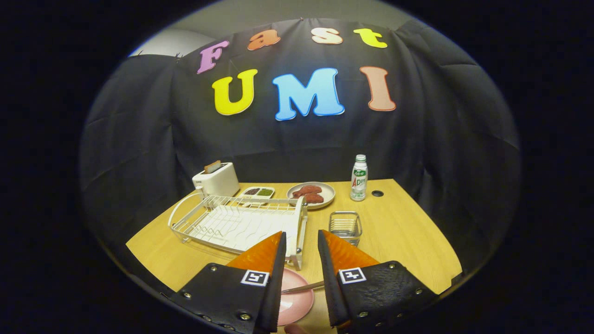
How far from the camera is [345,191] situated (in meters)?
0.62

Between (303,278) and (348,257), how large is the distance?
22.5 centimetres

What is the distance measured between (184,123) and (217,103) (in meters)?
0.30

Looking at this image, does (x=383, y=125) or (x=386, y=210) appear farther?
(x=383, y=125)

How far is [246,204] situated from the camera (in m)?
0.57

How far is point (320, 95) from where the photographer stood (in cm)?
61.2

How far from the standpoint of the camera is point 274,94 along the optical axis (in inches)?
25.32

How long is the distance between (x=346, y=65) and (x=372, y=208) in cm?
74.1

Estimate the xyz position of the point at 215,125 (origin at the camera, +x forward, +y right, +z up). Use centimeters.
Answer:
(72.7, -48.4, 30.7)

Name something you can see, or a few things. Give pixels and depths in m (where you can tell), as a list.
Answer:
- white toaster (216, 180): 0.544 m
- wooden table (403, 232): 0.318 m
- small wire basket (345, 226)
- white wire dish rack (241, 222)
- metal spoon (303, 287)
- white bottle (359, 178): 0.496 m

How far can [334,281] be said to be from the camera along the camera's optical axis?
61 millimetres

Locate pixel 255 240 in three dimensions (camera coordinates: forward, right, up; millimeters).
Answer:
(370, -127, -213)

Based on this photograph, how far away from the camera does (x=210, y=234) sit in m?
0.39

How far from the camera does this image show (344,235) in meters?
0.35

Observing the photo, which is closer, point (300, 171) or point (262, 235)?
point (262, 235)

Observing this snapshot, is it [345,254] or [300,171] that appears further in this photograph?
[300,171]

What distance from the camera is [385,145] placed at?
0.65 metres

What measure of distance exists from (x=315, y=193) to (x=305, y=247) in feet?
0.99
